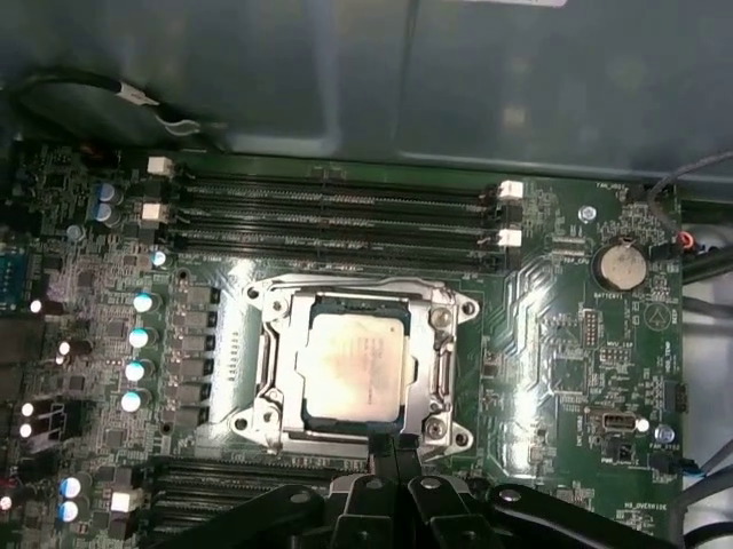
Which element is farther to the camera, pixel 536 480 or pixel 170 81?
pixel 536 480

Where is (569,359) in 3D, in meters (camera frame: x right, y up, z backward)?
(0.090, -0.035, -0.198)

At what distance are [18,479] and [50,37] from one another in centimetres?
15.8

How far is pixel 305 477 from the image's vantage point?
7.40 inches

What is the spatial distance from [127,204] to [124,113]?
0.137 ft

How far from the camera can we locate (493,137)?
0.586 feet

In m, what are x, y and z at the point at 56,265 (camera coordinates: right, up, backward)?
(-0.135, 0.006, -0.199)

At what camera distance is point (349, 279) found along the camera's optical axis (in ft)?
0.651

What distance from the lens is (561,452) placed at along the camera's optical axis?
0.634 ft

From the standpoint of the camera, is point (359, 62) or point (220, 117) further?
point (220, 117)

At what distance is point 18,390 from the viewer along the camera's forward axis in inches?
7.55

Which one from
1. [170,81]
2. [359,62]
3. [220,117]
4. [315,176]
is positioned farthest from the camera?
[315,176]

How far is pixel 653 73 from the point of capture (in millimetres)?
128

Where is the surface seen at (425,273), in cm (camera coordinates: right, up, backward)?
(2.7, 0.2, -20.0)

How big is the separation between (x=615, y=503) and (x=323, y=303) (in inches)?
5.94

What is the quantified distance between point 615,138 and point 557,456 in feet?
0.432

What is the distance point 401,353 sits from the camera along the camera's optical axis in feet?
0.620

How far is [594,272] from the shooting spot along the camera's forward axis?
0.200m

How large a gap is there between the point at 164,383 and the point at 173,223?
69mm

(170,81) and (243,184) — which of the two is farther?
(243,184)

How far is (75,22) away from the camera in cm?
12.7

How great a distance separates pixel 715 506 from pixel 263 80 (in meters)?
0.262

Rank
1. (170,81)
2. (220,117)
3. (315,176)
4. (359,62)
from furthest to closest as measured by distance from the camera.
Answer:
(315,176) > (220,117) > (170,81) > (359,62)
